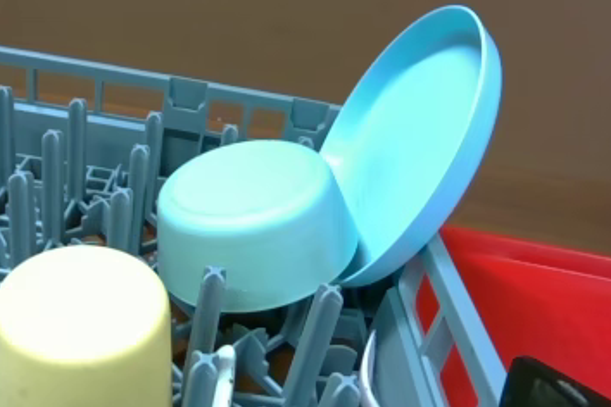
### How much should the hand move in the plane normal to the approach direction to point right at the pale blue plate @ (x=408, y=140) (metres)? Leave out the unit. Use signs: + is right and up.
[0.109, -0.056]

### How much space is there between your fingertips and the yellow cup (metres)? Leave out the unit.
0.085

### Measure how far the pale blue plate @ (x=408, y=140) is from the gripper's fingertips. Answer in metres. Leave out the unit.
0.287

